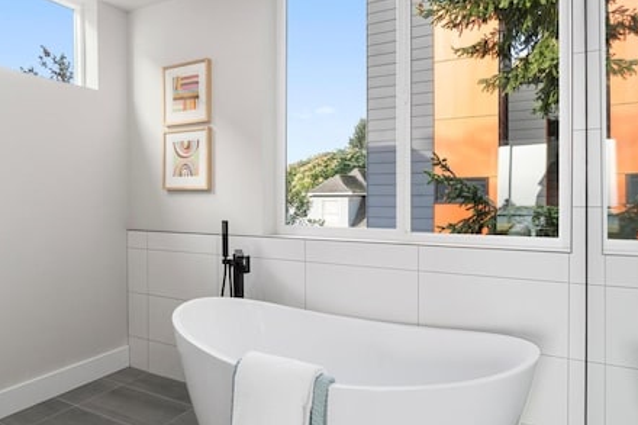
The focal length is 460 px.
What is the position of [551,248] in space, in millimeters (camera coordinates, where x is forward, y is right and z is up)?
(2071, 1038, -163)

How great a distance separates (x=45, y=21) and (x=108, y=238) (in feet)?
4.68

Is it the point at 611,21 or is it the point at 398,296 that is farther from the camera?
the point at 398,296

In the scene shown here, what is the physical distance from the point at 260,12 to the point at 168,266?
169cm

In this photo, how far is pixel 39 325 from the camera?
8.83ft

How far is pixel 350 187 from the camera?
8.84ft

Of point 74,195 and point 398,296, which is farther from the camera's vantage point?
point 74,195

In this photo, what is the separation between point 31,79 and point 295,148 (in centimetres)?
156

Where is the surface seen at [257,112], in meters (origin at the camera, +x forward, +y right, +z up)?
(2.74, -0.37, 0.60)

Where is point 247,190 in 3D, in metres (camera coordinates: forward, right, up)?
(2.78, -0.44, 0.13)

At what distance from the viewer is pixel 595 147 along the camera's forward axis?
6.11 ft

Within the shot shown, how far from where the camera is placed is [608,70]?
164cm

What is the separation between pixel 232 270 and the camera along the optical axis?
2.63 metres

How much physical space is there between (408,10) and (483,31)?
0.43m

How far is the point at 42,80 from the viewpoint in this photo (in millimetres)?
2657

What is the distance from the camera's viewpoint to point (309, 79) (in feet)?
9.21

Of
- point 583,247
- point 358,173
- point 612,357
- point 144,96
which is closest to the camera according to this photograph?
point 612,357

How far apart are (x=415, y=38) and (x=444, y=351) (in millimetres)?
1620

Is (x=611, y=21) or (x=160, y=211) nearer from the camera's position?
(x=611, y=21)

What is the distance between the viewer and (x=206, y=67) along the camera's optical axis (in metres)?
2.88

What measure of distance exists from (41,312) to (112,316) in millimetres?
491

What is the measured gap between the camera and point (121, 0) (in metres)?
3.03

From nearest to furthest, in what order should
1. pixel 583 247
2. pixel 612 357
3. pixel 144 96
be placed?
1. pixel 612 357
2. pixel 583 247
3. pixel 144 96
